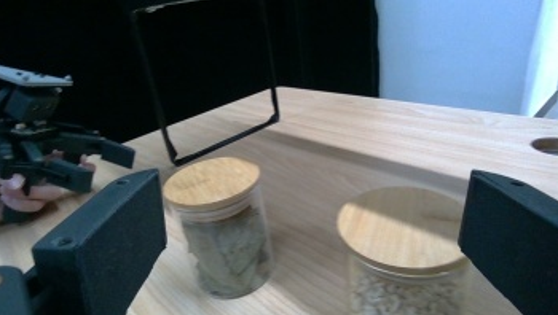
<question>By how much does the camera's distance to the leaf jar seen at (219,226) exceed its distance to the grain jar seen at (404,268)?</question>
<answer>~7.7 cm</answer>
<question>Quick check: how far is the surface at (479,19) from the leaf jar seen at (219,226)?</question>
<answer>~175.5 cm</answer>
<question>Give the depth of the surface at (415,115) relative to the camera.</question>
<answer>~52.2 cm</answer>
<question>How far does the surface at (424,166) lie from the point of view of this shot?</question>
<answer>~38.2 cm</answer>
